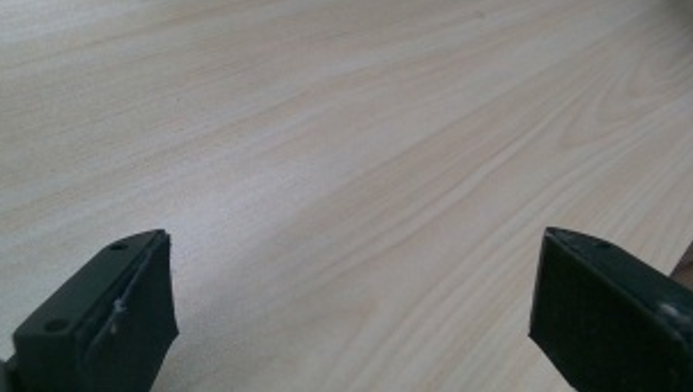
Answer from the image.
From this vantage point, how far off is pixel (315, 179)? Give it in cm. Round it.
17 cm
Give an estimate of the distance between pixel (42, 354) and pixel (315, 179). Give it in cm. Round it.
12 cm
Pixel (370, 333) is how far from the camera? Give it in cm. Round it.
15 cm
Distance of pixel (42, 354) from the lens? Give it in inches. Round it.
2 in
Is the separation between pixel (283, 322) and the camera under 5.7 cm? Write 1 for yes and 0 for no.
0
